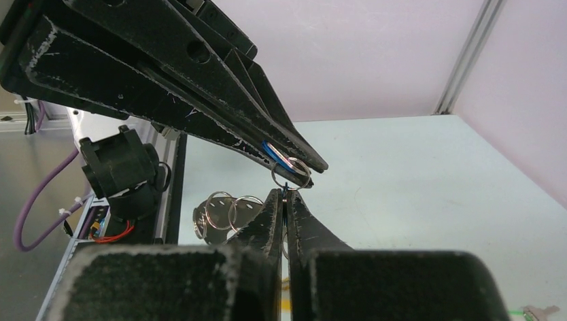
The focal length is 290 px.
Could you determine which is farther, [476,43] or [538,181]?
[476,43]

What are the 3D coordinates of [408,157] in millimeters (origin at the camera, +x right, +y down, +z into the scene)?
(272, -7, 634)

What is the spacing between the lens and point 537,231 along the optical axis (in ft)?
1.628

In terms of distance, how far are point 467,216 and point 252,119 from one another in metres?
0.529

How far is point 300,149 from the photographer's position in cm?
13.7

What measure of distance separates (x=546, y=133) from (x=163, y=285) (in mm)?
765

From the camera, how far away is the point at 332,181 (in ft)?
1.846

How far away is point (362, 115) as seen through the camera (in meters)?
0.816

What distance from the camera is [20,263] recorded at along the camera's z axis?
15.73 inches

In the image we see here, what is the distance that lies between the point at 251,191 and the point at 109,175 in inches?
9.16

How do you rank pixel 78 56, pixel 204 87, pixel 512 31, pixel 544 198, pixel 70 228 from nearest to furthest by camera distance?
pixel 78 56
pixel 204 87
pixel 70 228
pixel 544 198
pixel 512 31

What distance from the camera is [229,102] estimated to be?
124 mm

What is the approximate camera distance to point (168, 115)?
0.121 m

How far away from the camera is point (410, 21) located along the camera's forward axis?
66.5 centimetres

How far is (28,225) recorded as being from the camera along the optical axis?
0.447 m

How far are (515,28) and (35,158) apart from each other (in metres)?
1.018

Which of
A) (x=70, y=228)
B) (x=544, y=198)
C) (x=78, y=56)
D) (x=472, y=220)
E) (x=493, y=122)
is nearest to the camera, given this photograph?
(x=78, y=56)

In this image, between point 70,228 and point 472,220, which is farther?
point 472,220

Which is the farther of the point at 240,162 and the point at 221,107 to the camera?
the point at 240,162

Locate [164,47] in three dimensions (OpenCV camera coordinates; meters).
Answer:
(-0.044, -0.041, 0.107)

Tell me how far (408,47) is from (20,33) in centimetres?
76.2

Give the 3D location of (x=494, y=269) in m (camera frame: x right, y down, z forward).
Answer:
(0.321, 0.166, 0.435)

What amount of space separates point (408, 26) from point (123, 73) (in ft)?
2.365
